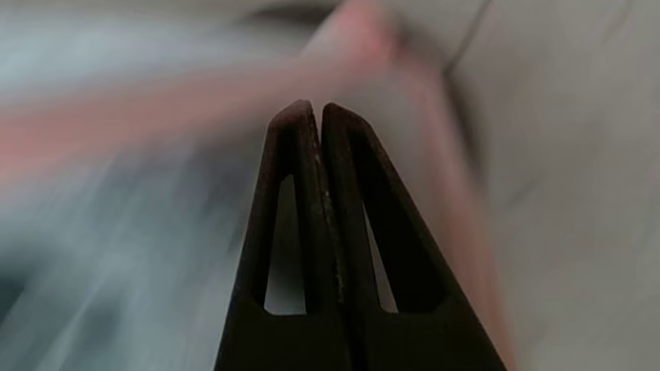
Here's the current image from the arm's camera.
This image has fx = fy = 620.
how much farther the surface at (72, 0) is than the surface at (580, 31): 7.7 cm
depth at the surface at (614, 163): 36.8 cm
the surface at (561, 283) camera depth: 40.0 cm
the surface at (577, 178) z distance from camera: 37.6 cm
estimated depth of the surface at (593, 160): 37.0 cm
